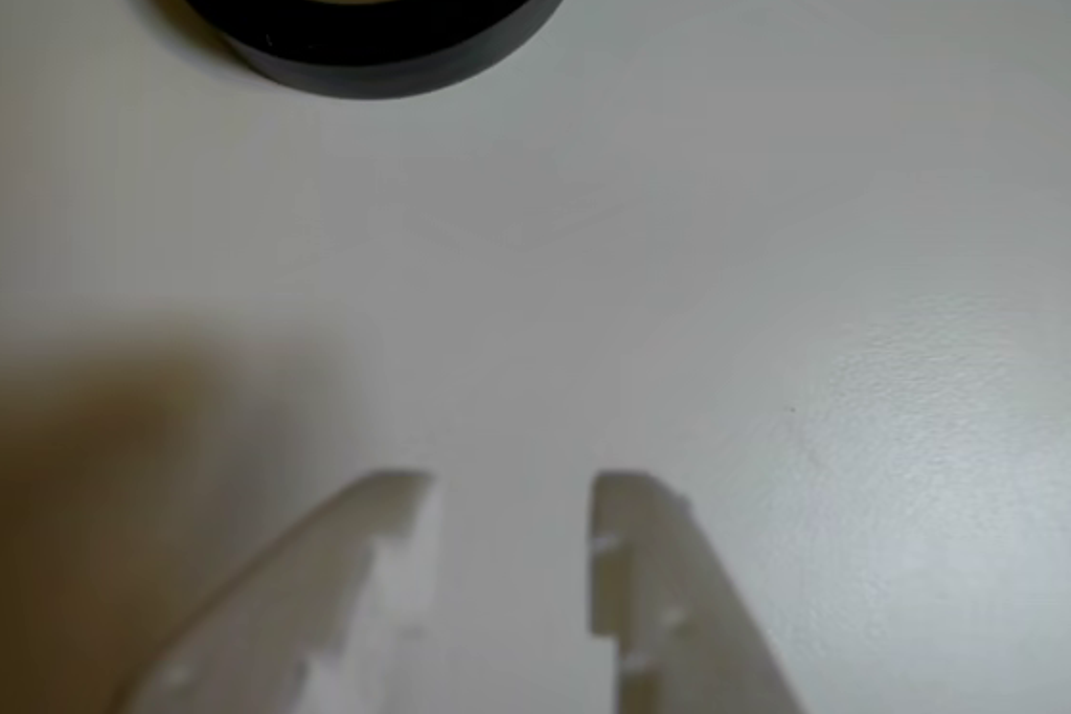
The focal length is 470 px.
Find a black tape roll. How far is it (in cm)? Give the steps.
Position in the image: (376, 12)
Opposite edges: (196, 12), (552, 12)
Apparent span = 552 - 196 = 356 px
True span ~ 11.4 cm
Depth = focal length * true span / apparent span = 470 * 11.4 / 356 = 15.1 cm
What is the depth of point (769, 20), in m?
0.157
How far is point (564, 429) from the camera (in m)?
0.147
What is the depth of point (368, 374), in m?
0.150
